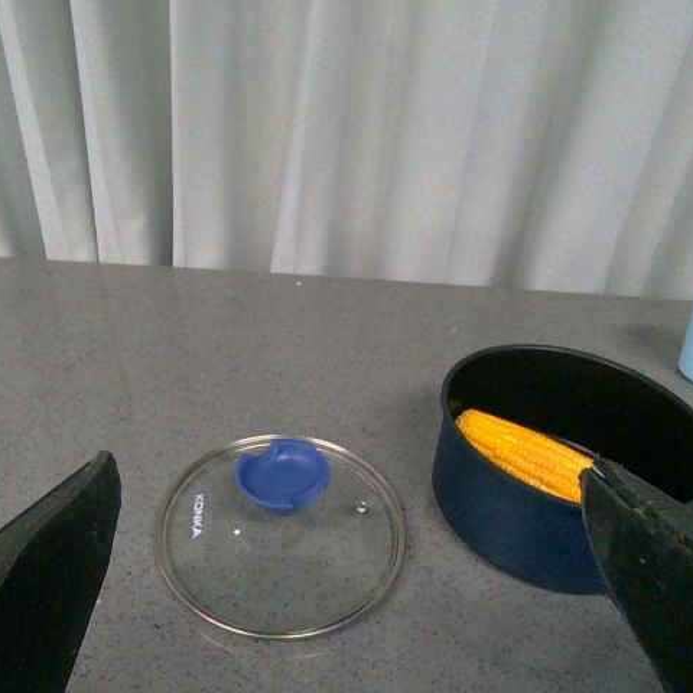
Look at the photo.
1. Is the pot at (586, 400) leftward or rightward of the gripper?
right
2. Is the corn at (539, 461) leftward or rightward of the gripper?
right
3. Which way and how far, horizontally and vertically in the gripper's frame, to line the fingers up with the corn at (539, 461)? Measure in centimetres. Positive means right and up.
15.1, -17.4
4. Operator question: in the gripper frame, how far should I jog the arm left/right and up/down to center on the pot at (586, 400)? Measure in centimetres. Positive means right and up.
21.9, -18.2
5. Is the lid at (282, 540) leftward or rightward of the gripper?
left
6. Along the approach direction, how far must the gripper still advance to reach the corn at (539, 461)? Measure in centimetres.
20.7
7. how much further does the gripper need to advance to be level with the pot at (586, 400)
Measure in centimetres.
28.7
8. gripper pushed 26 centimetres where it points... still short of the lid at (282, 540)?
No
